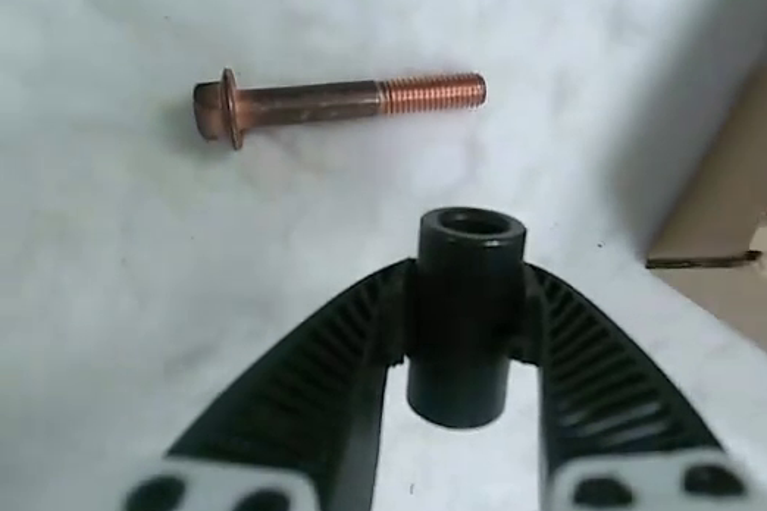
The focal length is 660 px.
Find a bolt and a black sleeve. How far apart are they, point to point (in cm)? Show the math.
Bolt: pixel (337, 99), depth ~ 17.0 cm
Black sleeve: pixel (465, 314), depth ~ 11.9 cm
Gap across the image ~ 5.6 cm
Depth gap = 17.0 - 11.9 = 5.1 cm
Straight-line distance = sqrt(gap across the image**2 + depth gap**2) = sqrt(5.6**2 + 5.1**2) = 7.6 cm
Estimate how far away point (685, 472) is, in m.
0.079
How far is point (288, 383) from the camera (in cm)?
9.5
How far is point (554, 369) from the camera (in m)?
0.098
